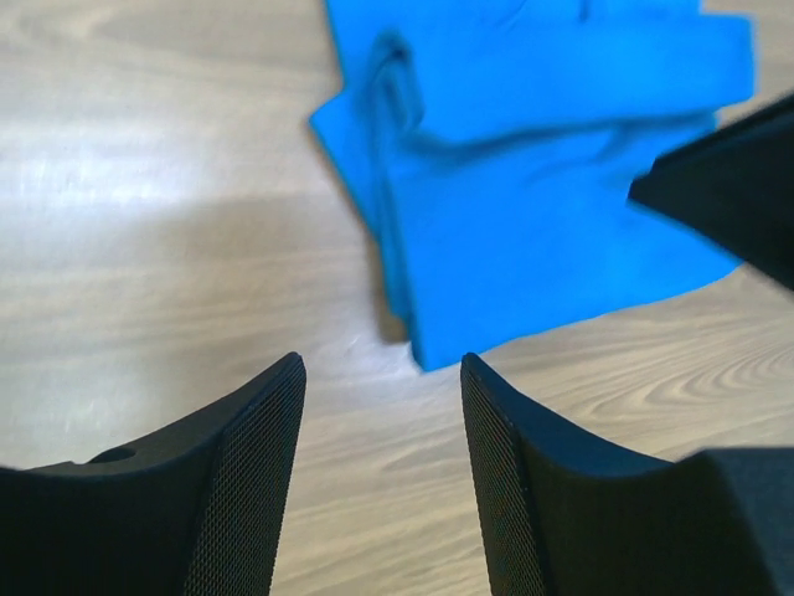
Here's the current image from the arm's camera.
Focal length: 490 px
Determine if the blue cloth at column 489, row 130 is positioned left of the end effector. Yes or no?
No
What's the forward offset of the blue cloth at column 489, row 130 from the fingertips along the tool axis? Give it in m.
0.105m
